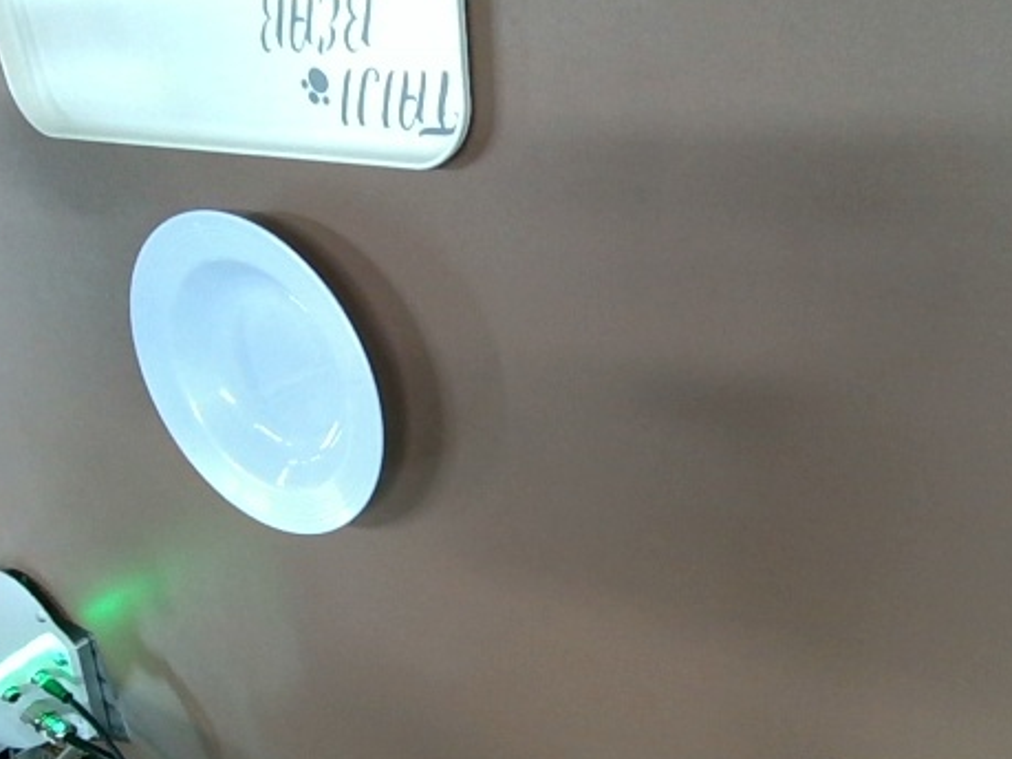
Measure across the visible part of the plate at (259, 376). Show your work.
Actual size ≈ 21.6 cm
Edge pixels: (172, 217), (340, 525)
Size in pixels = √((340 − 172)² + (525 − 217)²) = 351 px
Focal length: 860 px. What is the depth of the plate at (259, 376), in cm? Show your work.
Distance = focal length × actual size ÷ size in pixels = 860 × 21.6 ÷ 351 = 52.9 cm
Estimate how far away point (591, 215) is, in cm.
42.4
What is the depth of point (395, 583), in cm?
61.6
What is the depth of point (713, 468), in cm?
45.0
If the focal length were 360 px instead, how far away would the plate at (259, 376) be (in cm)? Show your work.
Distance = focal length × actual size ÷ size in pixels = 360 × 21.6 ÷ 351 = 22.2 cm
